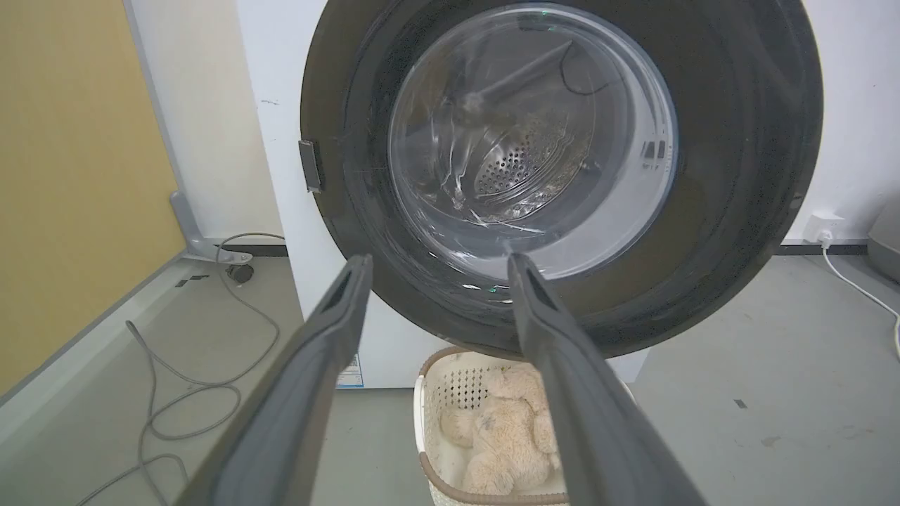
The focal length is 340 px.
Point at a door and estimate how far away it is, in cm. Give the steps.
Location: (737, 176)
Edges: (306, 178), (811, 178)
Span in pixels = 811 - 306 = 505 px
Physical span: about 48.1 cm
Depth = focal length * physical span / span in pixels = 340 * 48.1 / 505 = 32.4 cm
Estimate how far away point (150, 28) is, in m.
0.783
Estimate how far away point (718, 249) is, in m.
0.348
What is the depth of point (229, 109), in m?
0.885
